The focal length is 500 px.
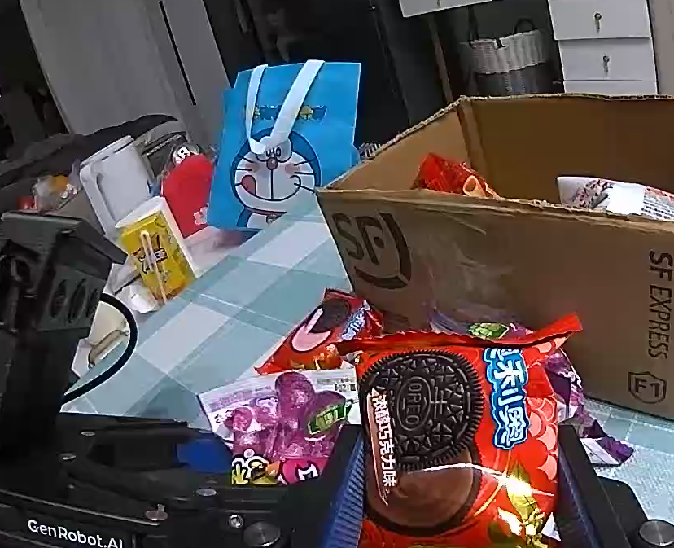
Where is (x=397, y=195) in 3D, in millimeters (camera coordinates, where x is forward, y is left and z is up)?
(233, -28, 37)

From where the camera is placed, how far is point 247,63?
8.772ft

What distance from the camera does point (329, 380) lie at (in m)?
0.21

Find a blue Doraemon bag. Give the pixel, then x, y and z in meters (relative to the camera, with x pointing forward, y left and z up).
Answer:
(280, 153), at (0.688, 0.084, 0.168)

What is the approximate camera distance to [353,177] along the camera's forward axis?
0.29 meters

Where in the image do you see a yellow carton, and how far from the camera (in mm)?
[158, 251], 629 mm

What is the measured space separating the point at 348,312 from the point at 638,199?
0.17 metres

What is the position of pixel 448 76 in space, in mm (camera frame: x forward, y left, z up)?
(2056, -453, 885)

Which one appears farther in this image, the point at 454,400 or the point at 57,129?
the point at 57,129

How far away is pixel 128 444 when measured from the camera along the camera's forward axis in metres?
0.21

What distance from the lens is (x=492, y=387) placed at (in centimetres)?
10.7

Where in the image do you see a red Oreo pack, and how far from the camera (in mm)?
(451, 454), 103 mm

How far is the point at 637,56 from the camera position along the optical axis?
1.34 metres

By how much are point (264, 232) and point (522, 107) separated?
1.059ft

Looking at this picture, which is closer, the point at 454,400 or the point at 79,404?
the point at 454,400

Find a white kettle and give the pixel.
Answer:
(109, 177)

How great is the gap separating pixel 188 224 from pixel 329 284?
59.7 centimetres

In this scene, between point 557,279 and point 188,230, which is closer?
point 557,279

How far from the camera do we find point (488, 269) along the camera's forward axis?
0.21m

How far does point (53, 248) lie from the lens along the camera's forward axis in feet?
0.50

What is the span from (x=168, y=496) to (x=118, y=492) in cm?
1.7
